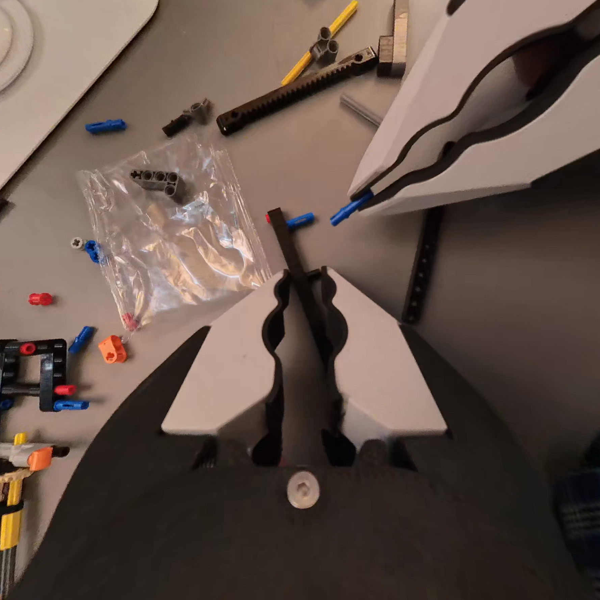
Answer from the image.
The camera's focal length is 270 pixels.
At what distance from the camera does point column 377, row 105 appear? (in mm) Number only.
164
Estimate depth: point column 382, row 435. (in mm) Number only.
62
Say which is more distant from the camera: point column 471, row 50 or point column 311, row 261.
point column 311, row 261
Seen from the camera, which is farther off, point column 316, row 17 or point column 372, row 287?
point column 316, row 17
